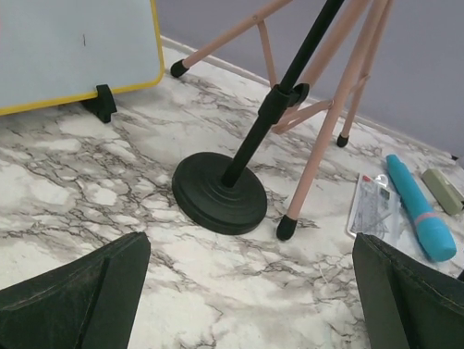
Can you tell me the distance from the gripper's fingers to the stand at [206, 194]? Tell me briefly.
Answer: 23.9 centimeters from the fingertips.
